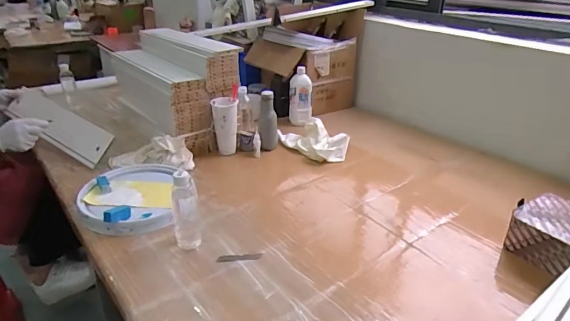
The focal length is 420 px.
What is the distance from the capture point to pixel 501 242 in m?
0.998

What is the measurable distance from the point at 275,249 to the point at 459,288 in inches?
15.82

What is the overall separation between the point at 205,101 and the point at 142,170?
0.301 m

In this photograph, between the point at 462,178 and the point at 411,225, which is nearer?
the point at 411,225

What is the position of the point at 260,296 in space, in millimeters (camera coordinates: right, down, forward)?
(-49, 272, 831)

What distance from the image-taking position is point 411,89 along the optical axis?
169.1 centimetres

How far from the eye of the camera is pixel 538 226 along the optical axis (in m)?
0.882

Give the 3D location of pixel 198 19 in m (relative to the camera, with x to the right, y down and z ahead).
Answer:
(-0.521, -0.850, 2.506)

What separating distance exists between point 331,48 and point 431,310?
115.0 centimetres

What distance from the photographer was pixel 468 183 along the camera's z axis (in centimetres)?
125.3

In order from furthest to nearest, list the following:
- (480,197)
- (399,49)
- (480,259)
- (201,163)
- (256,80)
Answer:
(256,80) > (399,49) > (201,163) > (480,197) > (480,259)

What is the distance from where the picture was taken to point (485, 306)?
2.659ft

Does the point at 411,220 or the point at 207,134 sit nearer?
the point at 411,220

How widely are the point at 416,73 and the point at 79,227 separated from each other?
131.5cm

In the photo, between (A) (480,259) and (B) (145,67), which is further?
(B) (145,67)

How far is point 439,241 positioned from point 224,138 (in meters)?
0.741

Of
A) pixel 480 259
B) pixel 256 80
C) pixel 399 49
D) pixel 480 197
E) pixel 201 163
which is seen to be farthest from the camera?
pixel 256 80

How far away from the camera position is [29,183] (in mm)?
1616

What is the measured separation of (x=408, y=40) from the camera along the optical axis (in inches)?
63.91

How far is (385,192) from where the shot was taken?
1225mm

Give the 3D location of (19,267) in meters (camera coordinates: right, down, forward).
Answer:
(-1.041, 0.421, 1.633)

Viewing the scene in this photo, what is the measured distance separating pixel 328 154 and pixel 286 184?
19.7 centimetres

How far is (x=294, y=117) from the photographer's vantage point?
165.1cm
